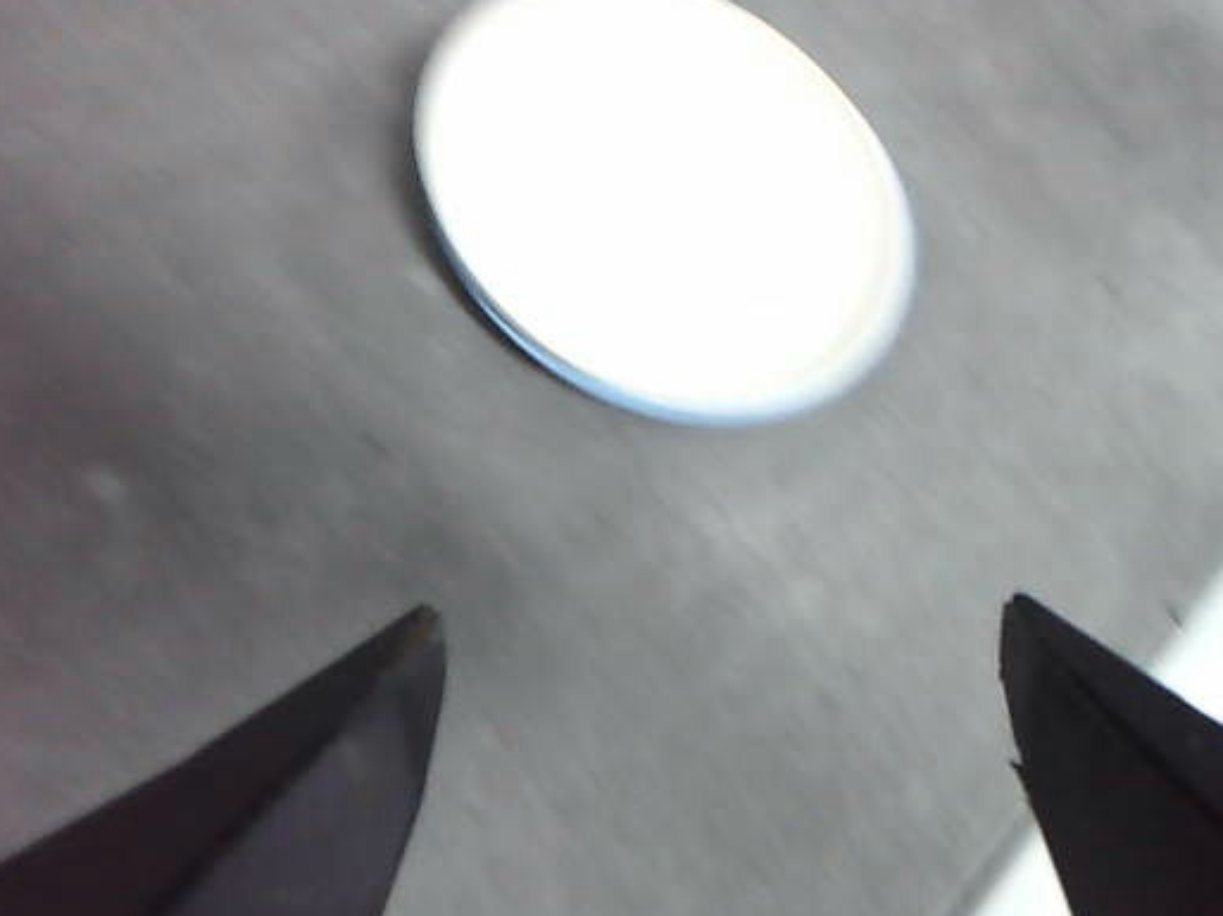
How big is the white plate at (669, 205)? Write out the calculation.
True size ≈ 21.6 cm
Edge pixels: (472, 9), (847, 384)
Size in the image = √((847 − 472)² + (384 − 9)²) = 530 px
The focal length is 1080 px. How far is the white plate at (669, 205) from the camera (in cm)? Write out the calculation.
Depth = focal length × true size / size in the image = 1080 × 21.6 / 530 = 44.0 cm
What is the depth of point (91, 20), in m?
0.41
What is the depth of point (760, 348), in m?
0.44
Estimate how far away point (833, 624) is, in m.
0.41
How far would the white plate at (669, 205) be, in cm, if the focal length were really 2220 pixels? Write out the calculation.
Depth = focal length × true size / size in the image = 2220 × 21.6 / 530 = 90.5 cm
